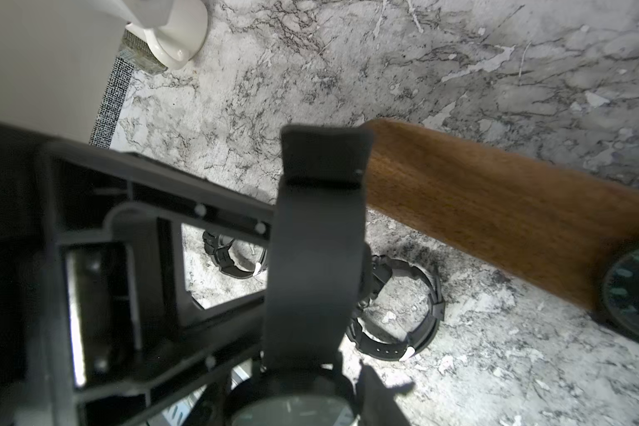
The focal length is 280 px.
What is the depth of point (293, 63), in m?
0.311
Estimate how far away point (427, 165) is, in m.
0.147
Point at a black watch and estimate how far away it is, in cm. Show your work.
Pixel: (387, 268)
Endpoints: (382, 360), (415, 265)
Size in the image = sqrt((415 - 382)^2 + (360 - 265)^2) = 101 px
Physical size ≈ 7.3 cm
Distance from the camera = focal length * physical size / size in the image = 280 * 7.3 / 101 = 20.2 cm
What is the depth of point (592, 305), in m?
0.115
